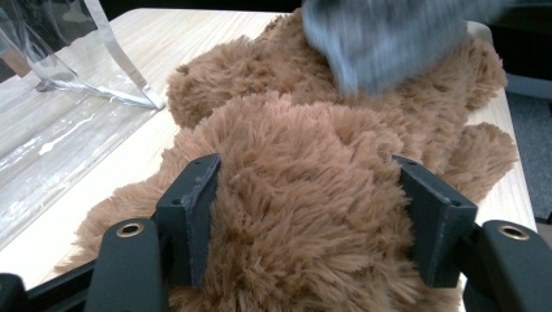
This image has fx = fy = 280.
Estimate depth: the surface at column 465, row 173. A rough figure will do. Tell me briefly.

Roughly 0.13m.

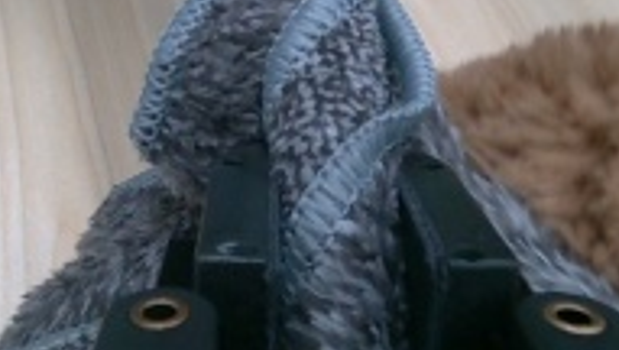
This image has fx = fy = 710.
Estimate depth: the surface at column 118, row 46. A rough figure will do. Tell me briefly.

Roughly 0.24m.

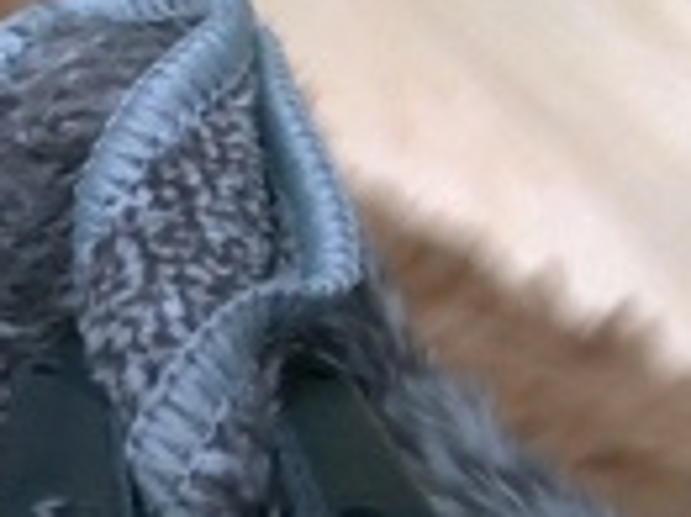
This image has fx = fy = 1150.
Estimate depth: the surface at column 287, row 44. A rough figure will do. Tell me briefly.

Roughly 0.34m.

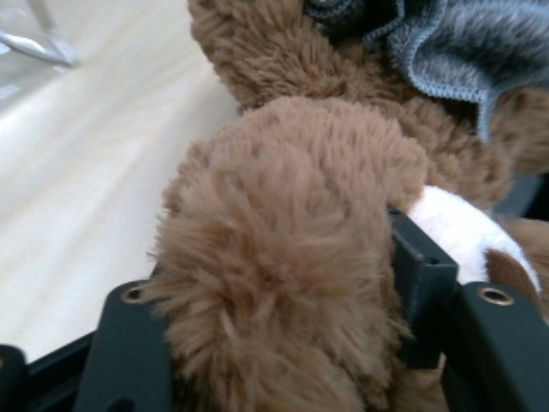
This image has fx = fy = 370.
Estimate depth: the surface at column 201, row 229. A rough figure will do. Tell me briefly.

Roughly 0.08m.

